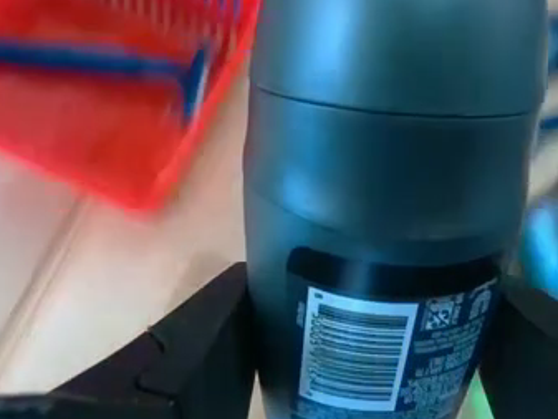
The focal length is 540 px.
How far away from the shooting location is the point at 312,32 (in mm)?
64

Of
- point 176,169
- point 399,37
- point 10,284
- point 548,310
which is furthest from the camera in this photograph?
point 10,284

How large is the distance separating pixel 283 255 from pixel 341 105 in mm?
24

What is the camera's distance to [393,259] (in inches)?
2.76

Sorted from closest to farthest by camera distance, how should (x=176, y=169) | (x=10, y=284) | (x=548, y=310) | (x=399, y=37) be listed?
(x=399, y=37) → (x=548, y=310) → (x=176, y=169) → (x=10, y=284)

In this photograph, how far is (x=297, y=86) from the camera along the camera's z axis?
6.7cm

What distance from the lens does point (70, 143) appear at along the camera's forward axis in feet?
0.821

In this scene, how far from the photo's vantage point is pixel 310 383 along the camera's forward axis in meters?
0.085

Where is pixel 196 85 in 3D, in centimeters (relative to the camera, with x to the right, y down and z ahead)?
(-3.8, -5.8, 25.2)

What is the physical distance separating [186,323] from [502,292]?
51 mm

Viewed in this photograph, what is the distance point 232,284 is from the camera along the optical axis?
0.314ft

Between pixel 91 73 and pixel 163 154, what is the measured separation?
0.176 ft

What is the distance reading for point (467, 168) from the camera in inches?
2.60

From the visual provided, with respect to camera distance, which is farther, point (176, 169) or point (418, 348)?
point (176, 169)

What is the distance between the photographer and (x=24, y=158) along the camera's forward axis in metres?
0.191

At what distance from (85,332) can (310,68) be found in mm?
195

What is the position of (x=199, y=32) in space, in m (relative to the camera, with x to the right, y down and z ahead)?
(-0.036, -0.082, 0.247)

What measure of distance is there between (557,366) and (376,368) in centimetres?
2.5

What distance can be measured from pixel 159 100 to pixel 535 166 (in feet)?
0.642

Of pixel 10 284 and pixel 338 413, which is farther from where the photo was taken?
pixel 10 284

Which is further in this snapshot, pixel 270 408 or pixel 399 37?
pixel 270 408

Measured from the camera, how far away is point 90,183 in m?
0.189

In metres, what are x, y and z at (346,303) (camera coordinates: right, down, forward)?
(0.010, 0.013, 0.075)
